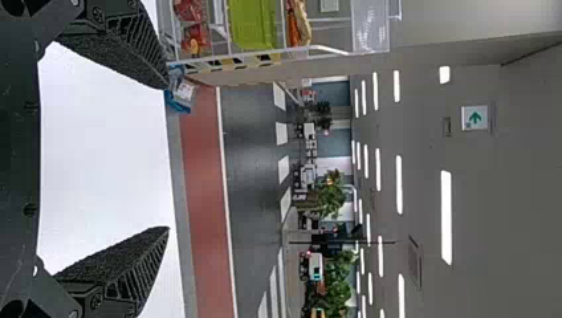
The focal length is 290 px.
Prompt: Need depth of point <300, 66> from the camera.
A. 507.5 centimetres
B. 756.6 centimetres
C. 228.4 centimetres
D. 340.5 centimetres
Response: C

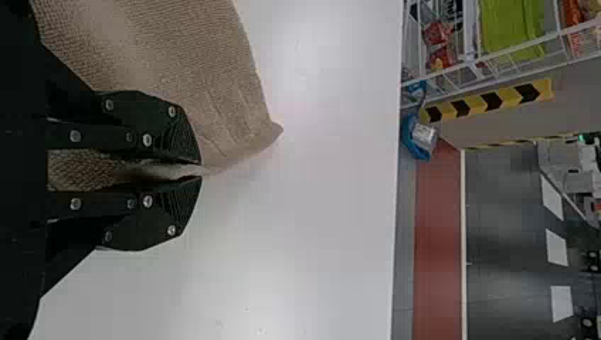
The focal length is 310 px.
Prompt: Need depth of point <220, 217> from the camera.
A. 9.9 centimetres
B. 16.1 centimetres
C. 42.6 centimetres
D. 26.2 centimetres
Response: D

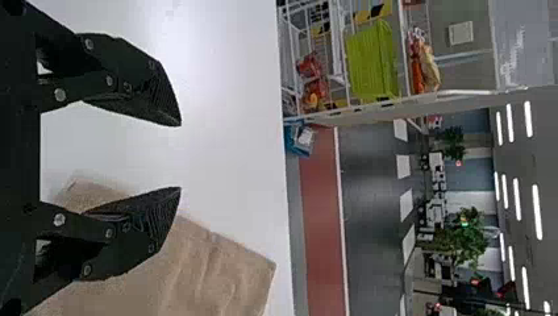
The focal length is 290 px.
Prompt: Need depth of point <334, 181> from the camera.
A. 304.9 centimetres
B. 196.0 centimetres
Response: A

